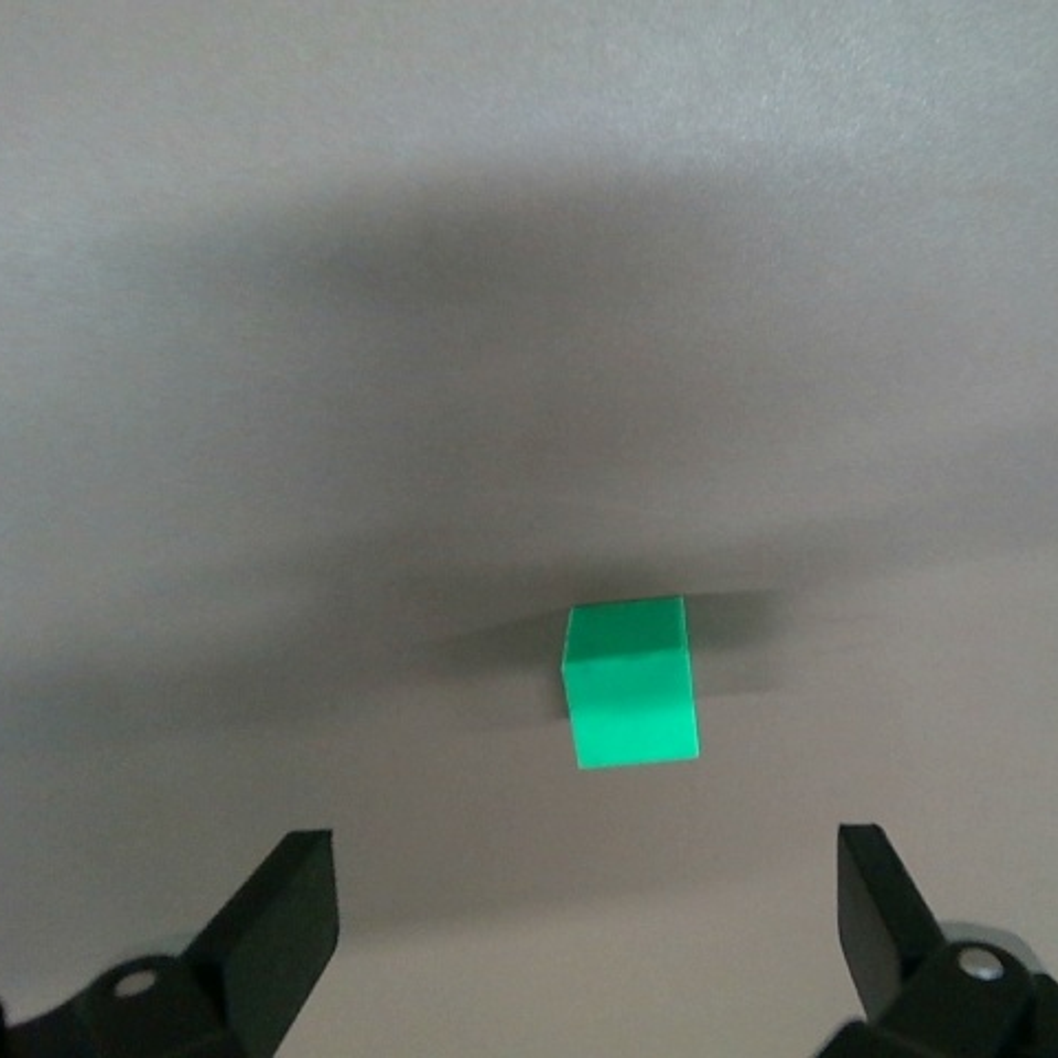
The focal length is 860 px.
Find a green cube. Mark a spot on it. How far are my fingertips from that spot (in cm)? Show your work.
Where the fingertips would meet: at (588, 843), depth ≈ 16.4 cm
Green cube: at (629, 682), depth ≈ 23.7 cm
Forward = object depth − fingertip depth = 23.7 − 16.4 = 7.3 cm
Right of the fingertips ≈ 0.7 cm
Down from the fingertips ≈ -1.8 cm
Straight-line distance = √(forward² + right² + down²) = √(7.3² + 0.7² + (-1.8)²) = 7.6 cm
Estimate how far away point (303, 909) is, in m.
0.135
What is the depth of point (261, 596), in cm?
26.5
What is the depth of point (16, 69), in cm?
20.9
